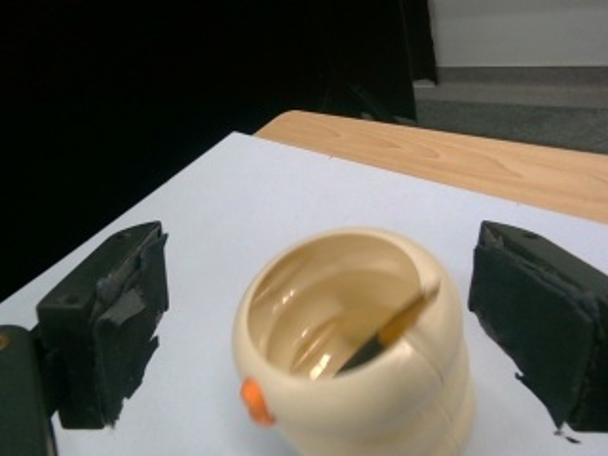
### How far apart are the spot at (130,194) and the spot at (451,139) in real space, point to point?
(1) 95.3cm
(2) 51.5cm
(3) 27.9cm
(4) 15.1cm
1

### How far off is the spot at (202,255) from whoever took this picture?
(1) 39.8cm
(2) 24.4cm
1

### Which sits in front relative to the camera, the spot at (451,139) or the spot at (436,428)?
(1) the spot at (451,139)
(2) the spot at (436,428)
2

### Work out how far the spot at (130,194) is from the camera's viewpoint.
(1) 24.5cm
(2) 52.8cm
(3) 113.8cm
(4) 11.4cm
3

### which one is more distant the spot at (506,73) or the spot at (69,361)
(1) the spot at (506,73)
(2) the spot at (69,361)
1

### what depth is the spot at (308,208) at
(1) 39.8cm
(2) 212.4cm
(3) 121.5cm
(4) 69.5cm
1

